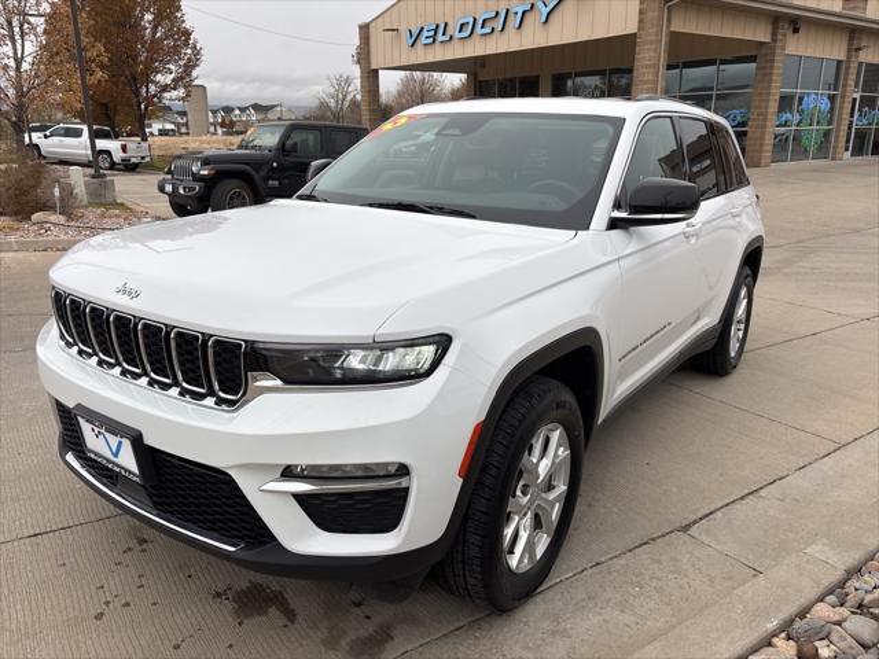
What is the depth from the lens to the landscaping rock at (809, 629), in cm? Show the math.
Edge pixels: (788, 629), (830, 629)
Actual size parallel to the image plane ~ 14.8 cm
Size in pixels = 830 - 788 = 42 px
Focal length ~ 720 px
Distance = focal length * actual size / size in pixels = 720 * 14.8 / 42 = 253.7 cm
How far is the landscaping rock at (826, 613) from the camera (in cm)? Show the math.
Edge pixels: (811, 608), (846, 618)
Actual size parallel to the image plane ~ 13.5 cm
Size in pixels = sqrt((846 - 811)**2 + (618 - 608)**2) = 36 px
Distance = focal length * actual size / size in pixels = 720 * 13.5 / 36 = 270.0 cm
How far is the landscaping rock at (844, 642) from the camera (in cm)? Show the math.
Edge pixels: (830, 629), (857, 657)
Actual size parallel to the image plane ~ 13.2 cm
Size in pixels = sqrt((857 - 830)**2 + (657 - 629)**2) = 39 px
Distance = focal length * actual size / size in pixels = 720 * 13.2 / 39 = 243.7 cm
